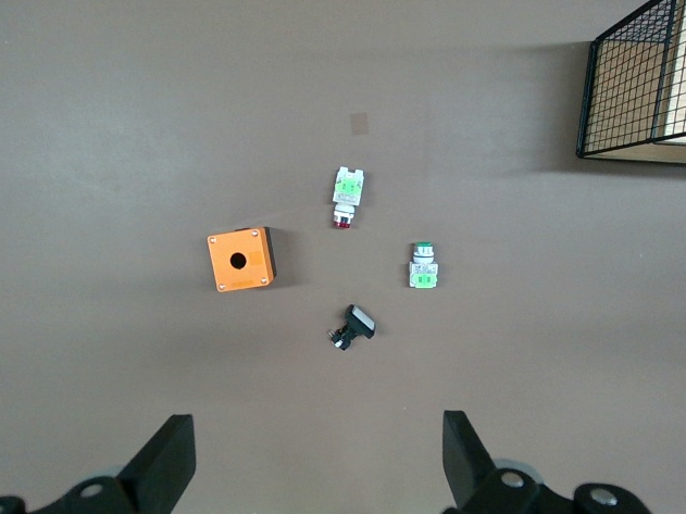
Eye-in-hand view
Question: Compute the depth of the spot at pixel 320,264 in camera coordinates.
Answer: Approximately 25 in

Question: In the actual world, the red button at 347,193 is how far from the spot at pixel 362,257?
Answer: Approximately 4 in

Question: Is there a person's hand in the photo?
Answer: No, there isn't.

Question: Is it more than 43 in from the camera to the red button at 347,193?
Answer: Nope

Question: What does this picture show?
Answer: Looking down at a plain grey-brown surface, it shows an orange box with a hole, two green-and-white parts, a small black part, a black wire mesh container at the upper right and dark gripper fingers along the bottom.

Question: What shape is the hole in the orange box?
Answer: Round

